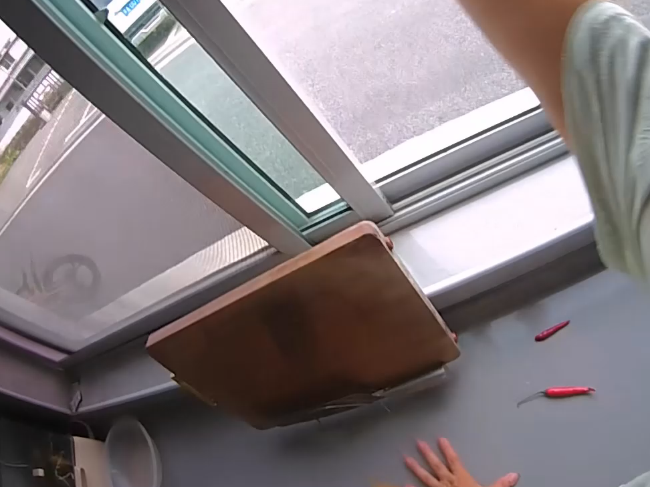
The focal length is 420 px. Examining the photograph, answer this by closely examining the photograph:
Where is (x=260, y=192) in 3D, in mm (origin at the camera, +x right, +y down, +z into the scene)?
(-91, -71, 575)

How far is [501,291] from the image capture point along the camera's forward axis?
63.6 cm

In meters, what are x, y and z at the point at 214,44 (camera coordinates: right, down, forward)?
(-0.118, -0.198, 0.376)

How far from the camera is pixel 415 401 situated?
2.067 ft

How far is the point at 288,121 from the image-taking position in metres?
0.47

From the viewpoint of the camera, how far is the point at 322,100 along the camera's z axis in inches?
99.32

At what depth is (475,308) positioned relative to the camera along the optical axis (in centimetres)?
68.0

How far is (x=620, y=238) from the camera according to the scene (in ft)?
0.57

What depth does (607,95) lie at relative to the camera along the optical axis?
0.477 ft

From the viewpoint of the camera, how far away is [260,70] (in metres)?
0.41

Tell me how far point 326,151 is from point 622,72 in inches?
15.80

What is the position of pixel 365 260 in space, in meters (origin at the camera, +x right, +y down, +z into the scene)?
(0.045, 0.018, 0.463)

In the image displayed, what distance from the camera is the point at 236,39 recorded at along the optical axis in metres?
0.37
